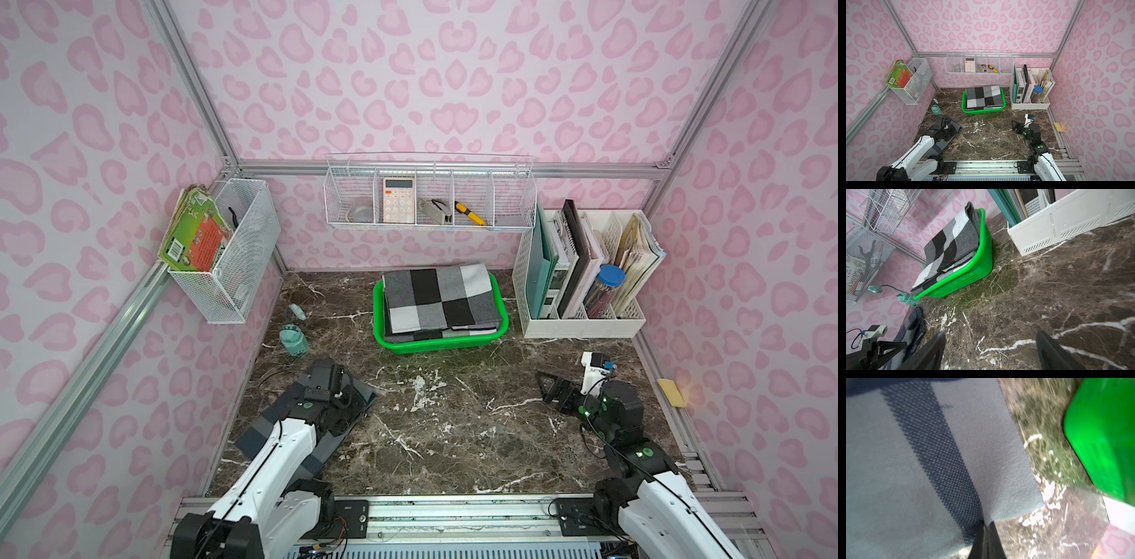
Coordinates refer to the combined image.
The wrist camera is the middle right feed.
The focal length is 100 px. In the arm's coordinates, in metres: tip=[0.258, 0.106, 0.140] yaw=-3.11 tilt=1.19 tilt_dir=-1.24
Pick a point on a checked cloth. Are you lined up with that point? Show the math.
Checked cloth: at (952, 240)
Spot straight below the gripper: (1033, 348)
Error right in the image ≈ -0.154 m
Error up in the image ≈ 0.276 m
Image right, in the arm's axes = (cos(yaw), sin(yaw)) = (cos(-3.11), sin(-3.11)) = (-1.000, -0.032)
Image up, in the arm's axes = (-sin(yaw), cos(yaw)) = (0.032, -1.000)
Move = error right × image right + error up × image up = -0.154 × (-1.000, -0.032) + 0.276 × (0.032, -1.000) = (0.163, -0.271) m
Target = tip + move = (0.258, 0.106) + (0.163, -0.271) = (0.421, -0.165) m
Distance to move = √(0.163² + (-0.271)²) = 0.316 m
Lined up (within 0.02 m)? 0.316 ≥ 0.02, so no
